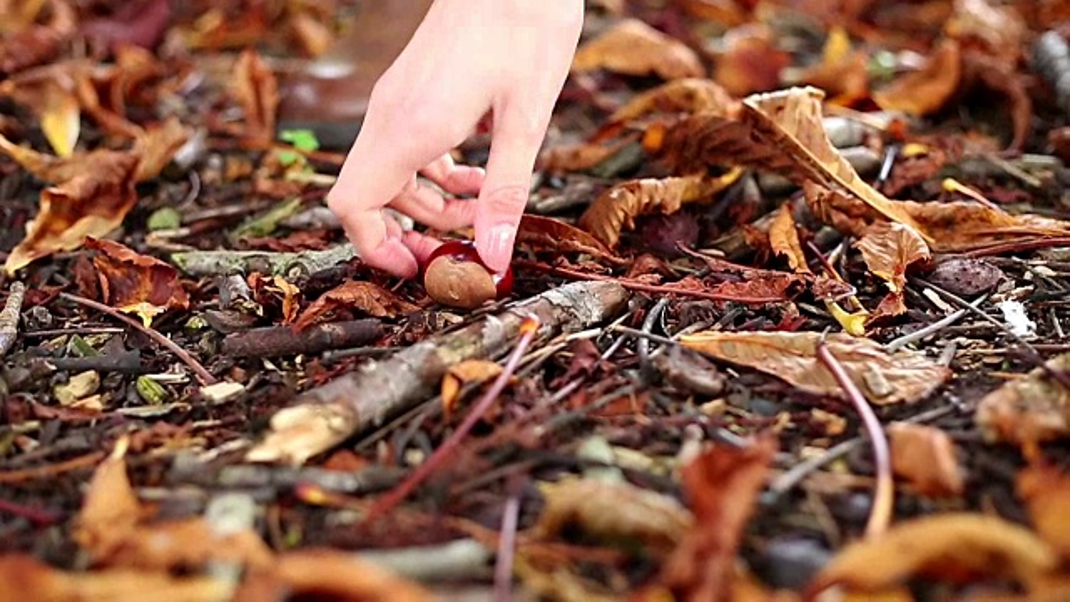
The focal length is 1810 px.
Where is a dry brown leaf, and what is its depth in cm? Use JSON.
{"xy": [815, 375], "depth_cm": 62.5}
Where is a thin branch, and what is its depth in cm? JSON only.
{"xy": [462, 428], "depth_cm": 58.9}
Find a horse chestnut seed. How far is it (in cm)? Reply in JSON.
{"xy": [463, 276], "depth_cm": 66.4}
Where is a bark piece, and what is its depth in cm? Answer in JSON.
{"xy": [420, 373], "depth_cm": 61.9}
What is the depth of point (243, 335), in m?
0.673
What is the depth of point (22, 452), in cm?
61.3
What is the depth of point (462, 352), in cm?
63.0
